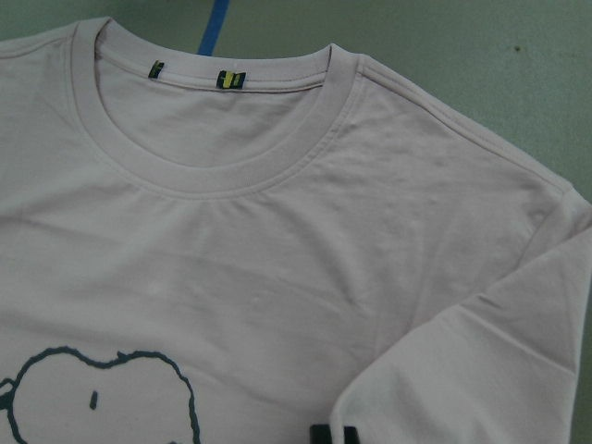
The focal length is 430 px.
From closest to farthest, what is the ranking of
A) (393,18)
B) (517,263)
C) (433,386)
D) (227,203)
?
(433,386), (517,263), (227,203), (393,18)

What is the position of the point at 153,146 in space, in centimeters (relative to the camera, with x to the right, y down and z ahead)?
(-8.7, -4.5, 26.0)

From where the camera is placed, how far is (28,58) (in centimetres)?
29.0

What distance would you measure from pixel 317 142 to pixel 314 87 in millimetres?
37

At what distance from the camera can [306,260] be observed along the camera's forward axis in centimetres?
22.9

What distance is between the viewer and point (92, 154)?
263 millimetres

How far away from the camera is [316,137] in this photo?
0.812 feet

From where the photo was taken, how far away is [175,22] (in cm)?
28.4

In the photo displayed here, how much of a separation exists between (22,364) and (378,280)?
198mm

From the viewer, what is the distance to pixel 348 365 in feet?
0.694

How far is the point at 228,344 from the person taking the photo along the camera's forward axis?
22.2 centimetres

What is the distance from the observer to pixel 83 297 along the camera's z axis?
0.238m

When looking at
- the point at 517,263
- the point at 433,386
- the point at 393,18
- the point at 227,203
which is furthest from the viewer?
the point at 393,18

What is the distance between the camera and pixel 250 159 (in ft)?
0.818

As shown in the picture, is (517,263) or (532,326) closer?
(532,326)

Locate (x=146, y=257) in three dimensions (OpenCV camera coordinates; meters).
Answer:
(-0.085, 0.021, 0.240)

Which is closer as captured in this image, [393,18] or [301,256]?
[301,256]

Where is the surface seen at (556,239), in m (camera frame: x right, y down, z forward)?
(0.132, 0.009, 0.217)

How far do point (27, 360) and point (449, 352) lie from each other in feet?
0.723

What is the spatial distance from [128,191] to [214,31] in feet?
0.385

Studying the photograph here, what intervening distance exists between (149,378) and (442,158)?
7.70 inches

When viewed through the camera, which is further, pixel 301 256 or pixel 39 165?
pixel 39 165

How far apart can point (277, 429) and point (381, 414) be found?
5.4 centimetres
